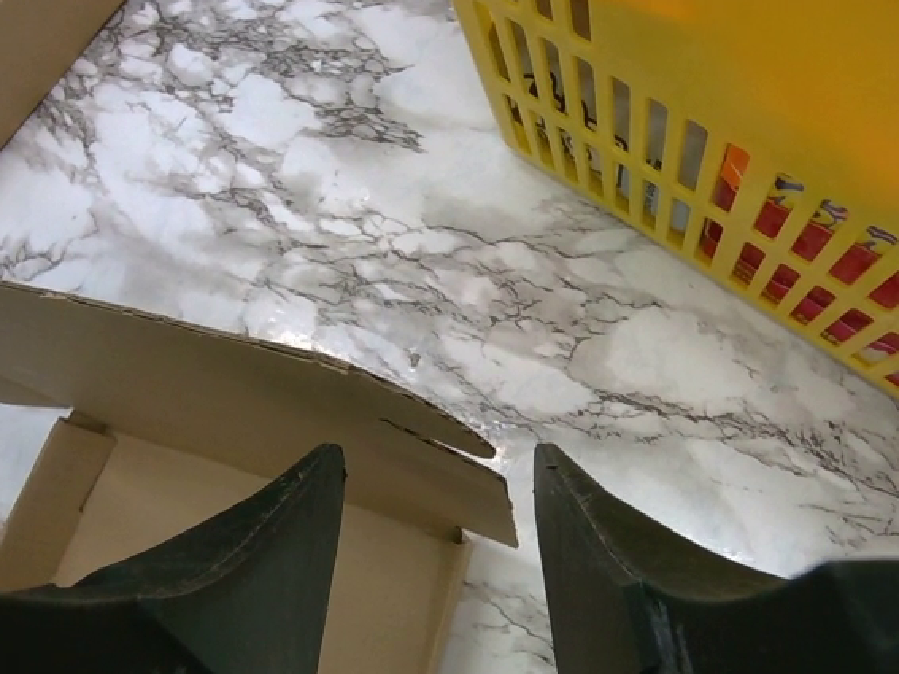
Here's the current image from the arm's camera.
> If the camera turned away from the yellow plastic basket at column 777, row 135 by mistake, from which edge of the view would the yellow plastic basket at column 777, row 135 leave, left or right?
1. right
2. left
1
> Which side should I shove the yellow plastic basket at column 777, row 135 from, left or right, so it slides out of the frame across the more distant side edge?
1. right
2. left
1
